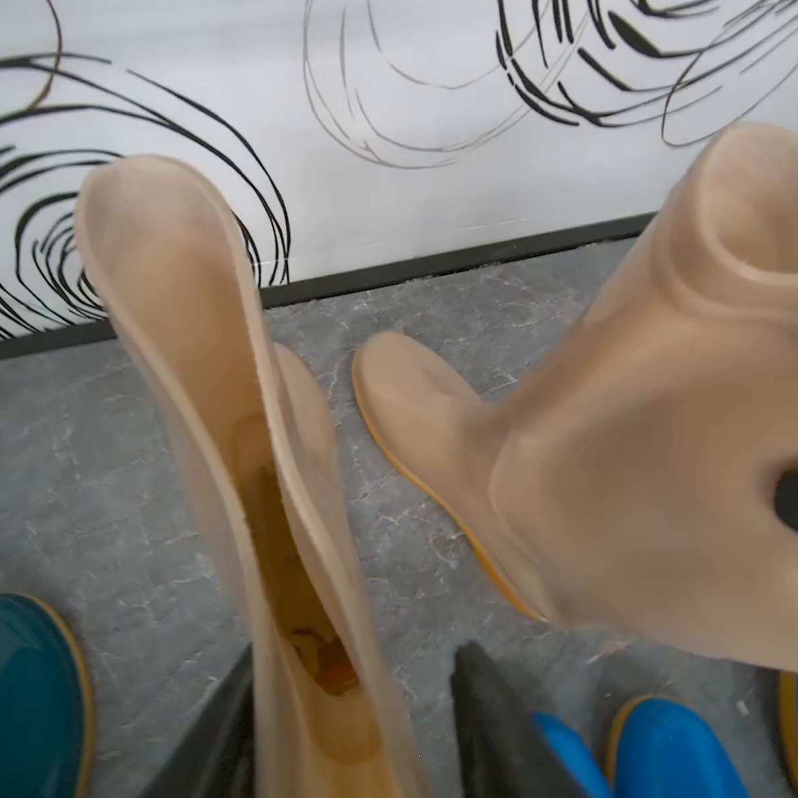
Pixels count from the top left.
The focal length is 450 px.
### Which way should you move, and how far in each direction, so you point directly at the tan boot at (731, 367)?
10.3 cm right, then 4.0 cm up

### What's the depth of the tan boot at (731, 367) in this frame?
12.5 cm

